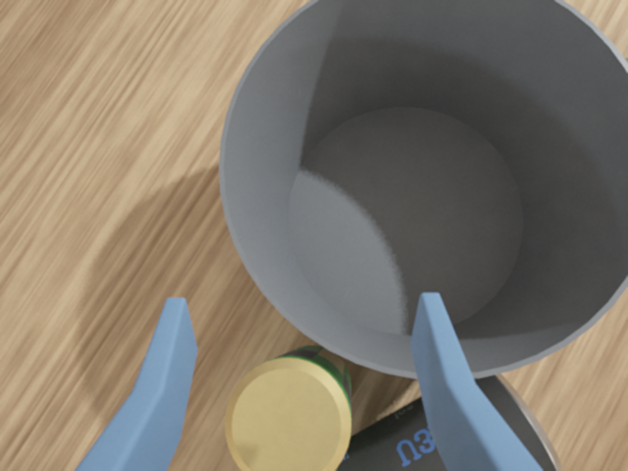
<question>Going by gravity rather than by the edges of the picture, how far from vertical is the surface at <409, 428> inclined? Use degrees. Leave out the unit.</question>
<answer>35</answer>
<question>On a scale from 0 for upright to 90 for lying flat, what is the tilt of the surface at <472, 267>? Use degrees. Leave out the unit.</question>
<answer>90</answer>
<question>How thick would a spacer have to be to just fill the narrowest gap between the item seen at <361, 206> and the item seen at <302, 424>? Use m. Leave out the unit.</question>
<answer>0.008</answer>
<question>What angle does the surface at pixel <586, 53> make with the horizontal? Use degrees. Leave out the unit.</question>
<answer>86</answer>
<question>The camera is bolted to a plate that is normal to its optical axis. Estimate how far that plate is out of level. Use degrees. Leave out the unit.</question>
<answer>11</answer>
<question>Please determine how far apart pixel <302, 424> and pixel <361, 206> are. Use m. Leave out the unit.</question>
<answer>0.178</answer>
